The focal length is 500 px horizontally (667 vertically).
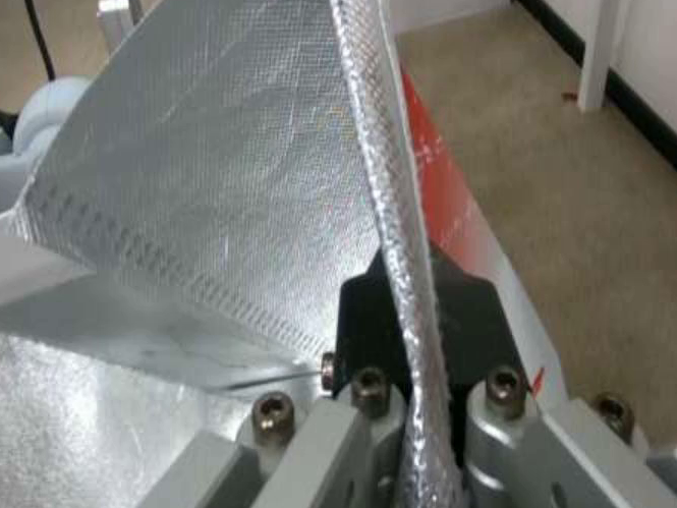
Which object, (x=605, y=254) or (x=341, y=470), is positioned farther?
(x=605, y=254)

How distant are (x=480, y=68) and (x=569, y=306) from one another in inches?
24.57

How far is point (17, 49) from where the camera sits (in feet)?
5.070

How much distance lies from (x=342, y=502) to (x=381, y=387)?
0.021m

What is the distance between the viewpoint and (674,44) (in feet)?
3.084

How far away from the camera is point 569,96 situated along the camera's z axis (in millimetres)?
1176

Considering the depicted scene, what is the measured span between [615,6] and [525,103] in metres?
0.249

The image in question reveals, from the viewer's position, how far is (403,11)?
141.3 cm

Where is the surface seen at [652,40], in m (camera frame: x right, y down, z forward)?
(0.667, -0.341, 0.994)

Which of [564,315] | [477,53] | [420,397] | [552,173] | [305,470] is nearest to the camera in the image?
[305,470]

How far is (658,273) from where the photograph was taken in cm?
85.9

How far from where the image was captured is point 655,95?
1019 mm

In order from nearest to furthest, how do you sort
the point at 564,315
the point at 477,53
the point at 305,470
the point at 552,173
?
the point at 305,470
the point at 564,315
the point at 552,173
the point at 477,53

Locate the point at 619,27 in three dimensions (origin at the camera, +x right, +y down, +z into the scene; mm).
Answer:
(647, -390, 1080)

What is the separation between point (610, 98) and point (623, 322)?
530 millimetres

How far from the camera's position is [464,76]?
4.195 ft

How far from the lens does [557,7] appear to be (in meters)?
1.304

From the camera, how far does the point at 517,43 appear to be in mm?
1331

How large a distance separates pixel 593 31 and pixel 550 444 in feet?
3.831

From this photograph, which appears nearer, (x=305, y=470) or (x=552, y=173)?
(x=305, y=470)

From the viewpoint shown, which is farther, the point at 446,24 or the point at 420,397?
the point at 446,24

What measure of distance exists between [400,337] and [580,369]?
0.775 m

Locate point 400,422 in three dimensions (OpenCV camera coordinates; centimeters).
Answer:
(1.2, 2.4, 9.4)
